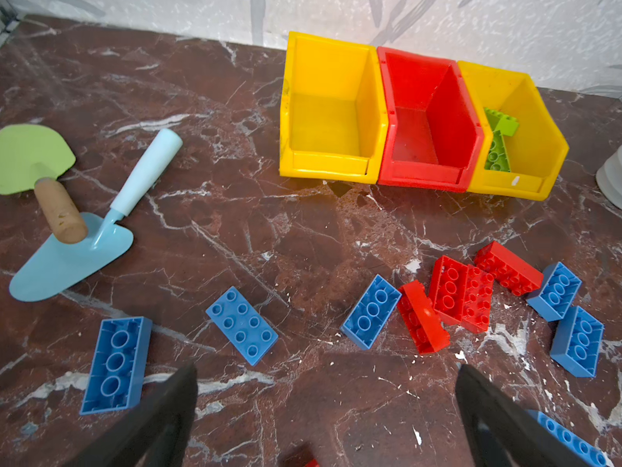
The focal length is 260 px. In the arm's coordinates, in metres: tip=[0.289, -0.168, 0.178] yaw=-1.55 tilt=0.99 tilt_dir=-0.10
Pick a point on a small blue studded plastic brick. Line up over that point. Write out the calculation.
Small blue studded plastic brick: at (232, 313)
Going straight down, the gripper lands at: (291, 384)
Error right in the image ~ -0.059 m
Error up in the image ~ 0.053 m
Image right, in the arm's axes = (cos(yaw), sin(yaw)) = (cos(-1.55), sin(-1.55)) = (0.021, -1.000)
Image up, in the arm's axes = (-sin(yaw), cos(yaw)) = (1.000, 0.021)
Move = error right * image right + error up * image up = -0.059 * (0.021, -1.000) + 0.053 * (1.000, 0.021) = (0.052, 0.060) m
New position = tip + move = (0.289, -0.168) + (0.052, 0.060) = (0.341, -0.108) m
Length of the move = sqrt(0.052**2 + 0.060**2) = 0.079 m
Lined up to begin with (within 0.02 m)? 0.079 >= 0.02, so no
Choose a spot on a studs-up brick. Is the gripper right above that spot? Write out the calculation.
Studs-up brick: at (579, 333)
Going straight down, the gripper lands at: (291, 384)
Error right in the image ~ 0.312 m
Error up in the image ~ 0.046 m
Image right, in the arm's axes = (cos(yaw), sin(yaw)) = (cos(-1.55), sin(-1.55)) = (0.021, -1.000)
Image up, in the arm's axes = (-sin(yaw), cos(yaw)) = (1.000, 0.021)
Move = error right * image right + error up * image up = 0.312 * (0.021, -1.000) + 0.046 * (1.000, 0.021) = (0.053, -0.311) m
New position = tip + move = (0.289, -0.168) + (0.053, -0.311) = (0.342, -0.479) m
Length of the move = sqrt(0.053**2 + (-0.311)**2) = 0.315 m
Lined up (within 0.02 m)? 0.315 >= 0.02, so no
